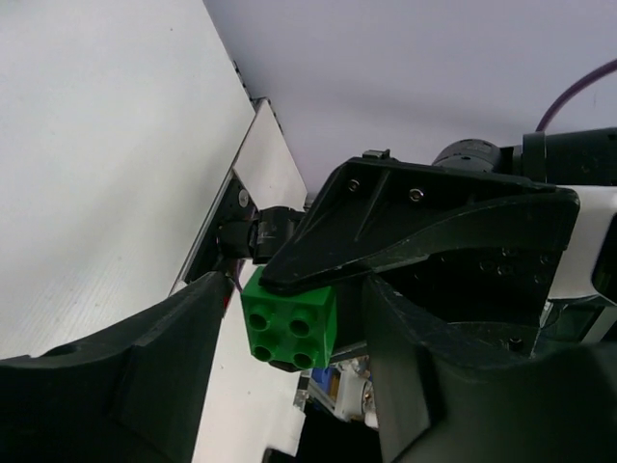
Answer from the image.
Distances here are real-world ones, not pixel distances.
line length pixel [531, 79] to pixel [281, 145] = 44.9 centimetres
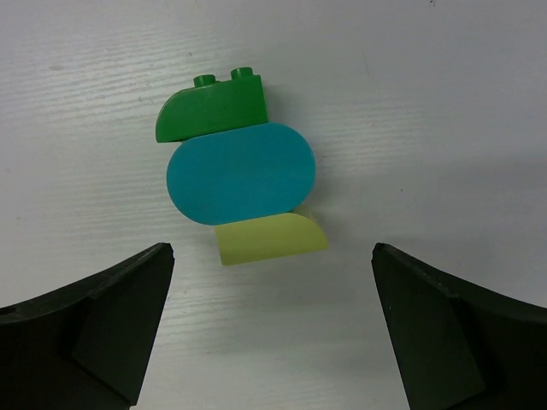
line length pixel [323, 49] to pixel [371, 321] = 14.3 centimetres
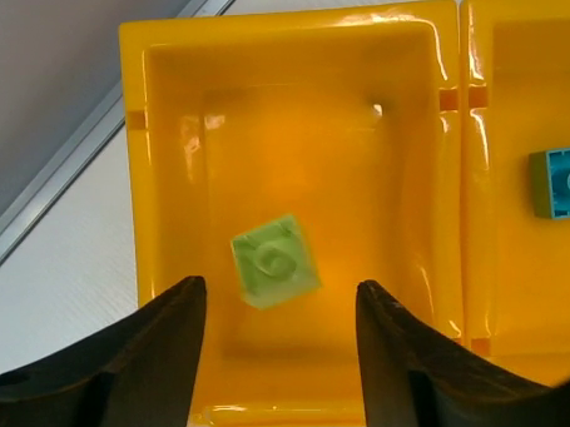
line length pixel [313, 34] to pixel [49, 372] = 14.0 centimetres
